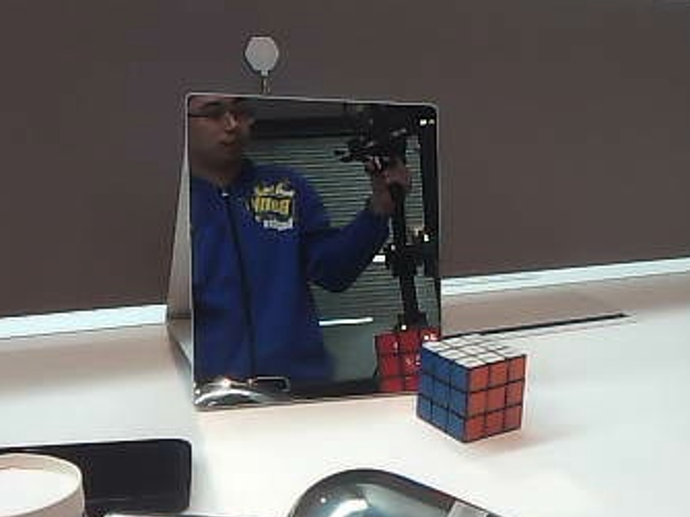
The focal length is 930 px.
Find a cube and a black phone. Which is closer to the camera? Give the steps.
Cube: pixel (470, 377), depth ≈ 64.8 cm
Black phone: pixel (136, 476), depth ≈ 55.3 cm
Compare the depths: 55.3 < 64.8
Closer: black phone
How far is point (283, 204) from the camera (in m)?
0.71
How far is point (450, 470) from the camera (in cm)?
61.7
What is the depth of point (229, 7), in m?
0.82
